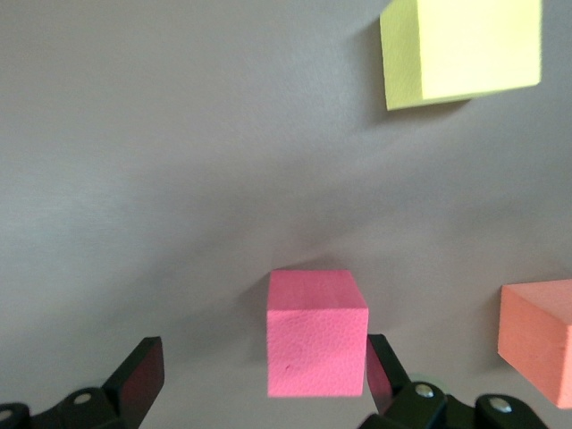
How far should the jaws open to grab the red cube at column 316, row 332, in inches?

2.4 in

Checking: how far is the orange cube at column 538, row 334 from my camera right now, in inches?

9.2 in

